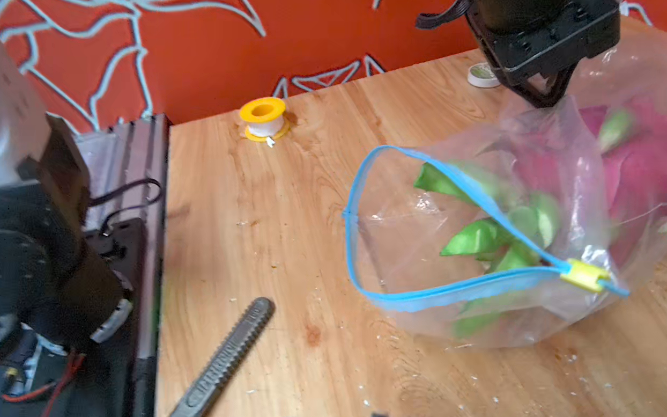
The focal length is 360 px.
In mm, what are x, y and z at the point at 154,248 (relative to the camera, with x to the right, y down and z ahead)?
(-173, 37, 347)

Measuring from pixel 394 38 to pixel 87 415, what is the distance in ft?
1.859

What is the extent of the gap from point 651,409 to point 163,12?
0.584 metres

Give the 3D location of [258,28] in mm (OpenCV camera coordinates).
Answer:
(-103, -227, 506)

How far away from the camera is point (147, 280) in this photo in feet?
1.052

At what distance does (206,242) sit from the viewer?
0.344 m

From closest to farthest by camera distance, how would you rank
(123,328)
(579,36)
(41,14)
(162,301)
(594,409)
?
(594,409) < (579,36) < (123,328) < (162,301) < (41,14)

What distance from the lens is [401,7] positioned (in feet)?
1.799

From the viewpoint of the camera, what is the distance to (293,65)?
0.550 metres

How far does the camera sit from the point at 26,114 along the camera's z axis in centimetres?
19.3

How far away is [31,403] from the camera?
24.2 cm

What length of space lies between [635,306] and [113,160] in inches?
21.56

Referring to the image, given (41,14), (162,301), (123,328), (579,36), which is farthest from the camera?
(41,14)

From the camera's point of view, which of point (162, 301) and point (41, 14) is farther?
point (41, 14)

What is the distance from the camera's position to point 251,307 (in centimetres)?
27.7

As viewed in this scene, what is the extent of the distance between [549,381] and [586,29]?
212 millimetres

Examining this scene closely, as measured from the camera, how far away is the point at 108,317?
273mm

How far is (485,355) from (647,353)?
4.09 inches

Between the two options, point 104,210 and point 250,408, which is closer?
point 250,408

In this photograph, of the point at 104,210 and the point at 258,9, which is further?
the point at 258,9

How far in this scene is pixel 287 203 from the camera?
370 millimetres

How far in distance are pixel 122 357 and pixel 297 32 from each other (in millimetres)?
439

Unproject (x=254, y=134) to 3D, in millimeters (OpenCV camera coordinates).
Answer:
(-98, -84, 456)
